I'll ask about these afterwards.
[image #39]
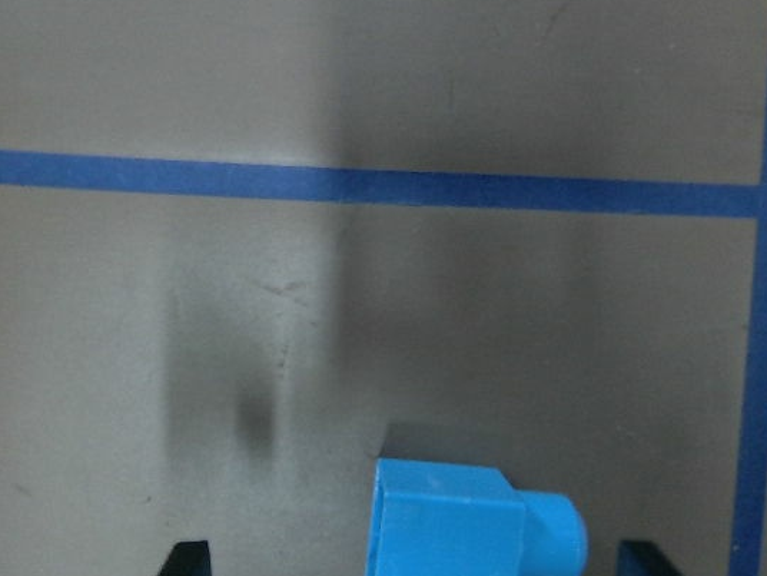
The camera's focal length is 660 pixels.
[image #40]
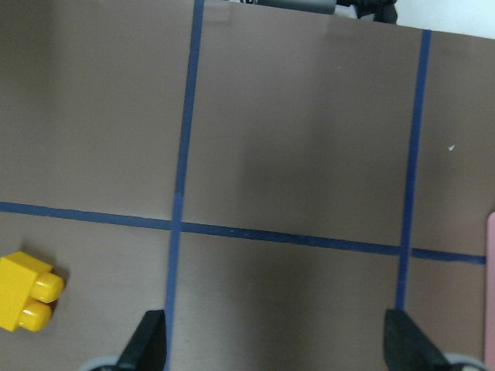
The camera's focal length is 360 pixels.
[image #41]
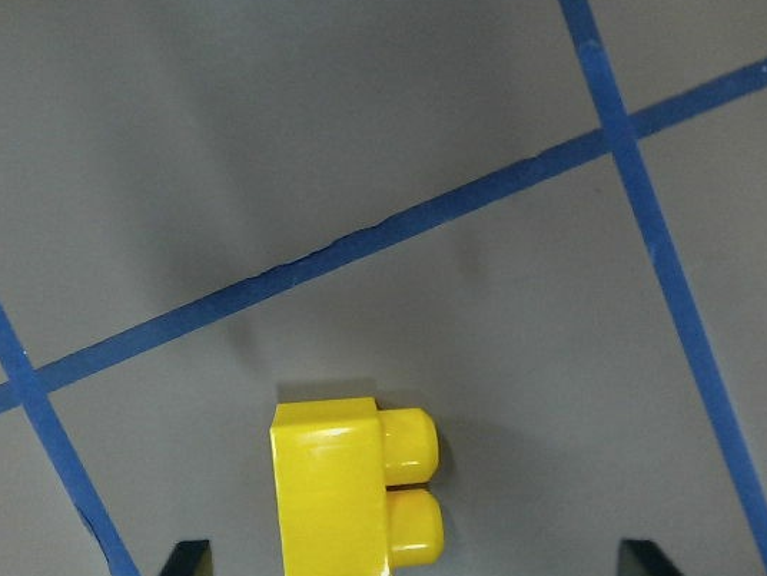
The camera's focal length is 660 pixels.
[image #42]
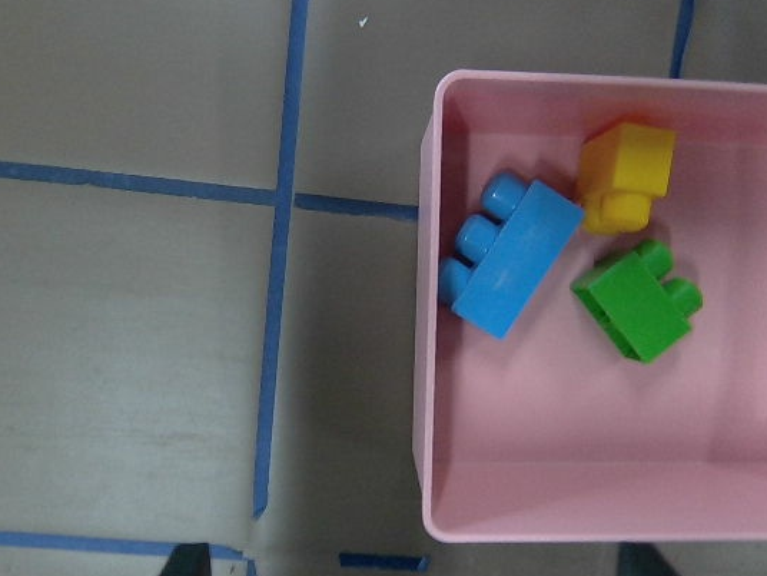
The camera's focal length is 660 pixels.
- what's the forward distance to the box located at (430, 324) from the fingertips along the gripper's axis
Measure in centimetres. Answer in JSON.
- {"value_cm": 18.3}
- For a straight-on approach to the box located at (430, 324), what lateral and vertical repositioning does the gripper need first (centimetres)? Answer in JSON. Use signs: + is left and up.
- {"left_cm": -1.8, "up_cm": 3.1}
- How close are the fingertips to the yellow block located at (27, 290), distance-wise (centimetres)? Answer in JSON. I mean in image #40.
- {"value_cm": 28.9}
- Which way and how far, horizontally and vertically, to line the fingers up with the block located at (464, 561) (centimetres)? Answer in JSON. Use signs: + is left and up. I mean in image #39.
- {"left_cm": -1.3, "up_cm": -0.8}
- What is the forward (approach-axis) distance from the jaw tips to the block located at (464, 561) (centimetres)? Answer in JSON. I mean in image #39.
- {"value_cm": 1.2}
